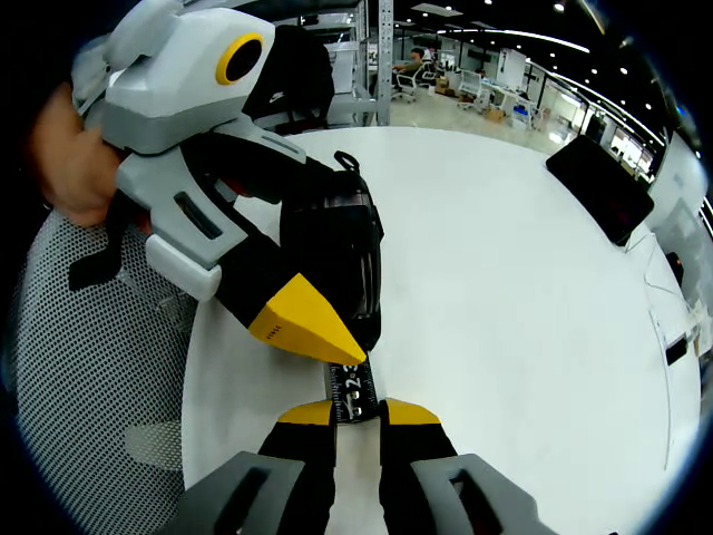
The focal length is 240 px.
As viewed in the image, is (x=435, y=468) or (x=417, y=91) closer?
(x=435, y=468)

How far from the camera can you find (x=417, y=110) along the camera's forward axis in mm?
2366

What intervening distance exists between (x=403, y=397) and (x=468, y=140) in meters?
0.442

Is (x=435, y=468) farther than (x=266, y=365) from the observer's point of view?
No

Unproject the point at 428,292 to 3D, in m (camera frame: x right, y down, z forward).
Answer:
(0.051, 0.007, 0.169)

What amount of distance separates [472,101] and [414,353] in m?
4.160

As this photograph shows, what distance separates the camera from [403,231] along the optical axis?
0.204 meters

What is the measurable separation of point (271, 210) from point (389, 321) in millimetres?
173

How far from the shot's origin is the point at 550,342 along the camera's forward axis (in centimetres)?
14.0

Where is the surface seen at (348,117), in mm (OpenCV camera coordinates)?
(-42, -656, 768)

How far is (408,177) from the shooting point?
0.840 ft

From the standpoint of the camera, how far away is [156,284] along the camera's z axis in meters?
0.152

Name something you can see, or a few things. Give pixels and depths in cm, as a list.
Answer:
- blade [348, 385]: 11.2 cm

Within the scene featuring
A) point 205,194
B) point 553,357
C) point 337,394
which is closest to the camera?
point 205,194

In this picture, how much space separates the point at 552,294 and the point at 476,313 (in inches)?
3.69

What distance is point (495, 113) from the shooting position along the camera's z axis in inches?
93.07

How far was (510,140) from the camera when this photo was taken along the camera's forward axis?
2.023 metres

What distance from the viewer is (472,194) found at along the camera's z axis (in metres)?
0.242
